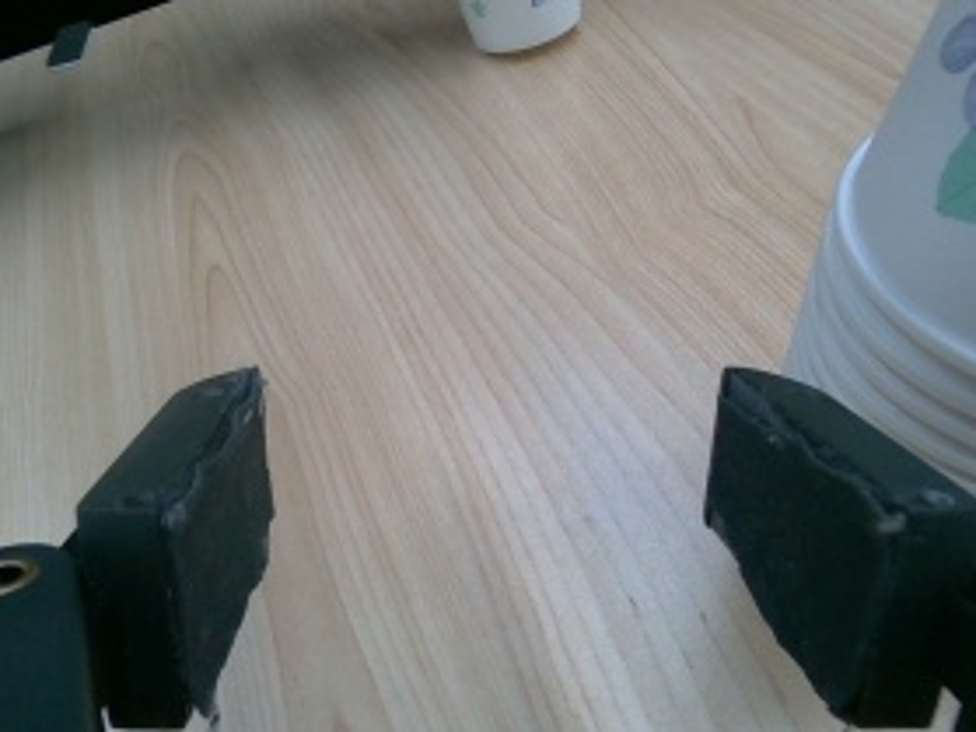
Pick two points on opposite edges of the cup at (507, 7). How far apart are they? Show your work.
Real span: about 5.5 cm
Endpoints: (460, 7), (578, 7)
Span in pixels = 578 - 460 = 118 px
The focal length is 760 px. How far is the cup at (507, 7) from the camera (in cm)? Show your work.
Depth = focal length * real span / span in pixels = 760 * 5.5 / 118 = 35.4 cm
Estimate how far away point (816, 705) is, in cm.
17.2
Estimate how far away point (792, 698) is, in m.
0.174
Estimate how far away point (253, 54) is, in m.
0.407
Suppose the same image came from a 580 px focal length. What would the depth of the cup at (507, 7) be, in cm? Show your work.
Depth = focal length * real span / span in pixels = 580 * 5.5 / 118 = 27.0 cm
